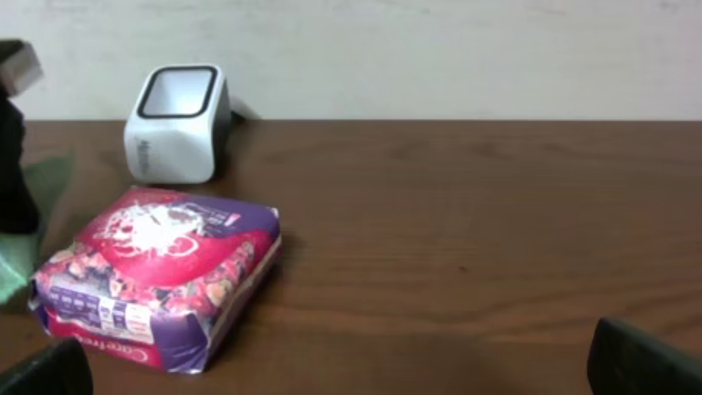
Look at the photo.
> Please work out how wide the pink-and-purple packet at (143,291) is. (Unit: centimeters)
About 12.3 centimeters
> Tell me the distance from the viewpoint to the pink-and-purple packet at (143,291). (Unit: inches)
About 11.1 inches
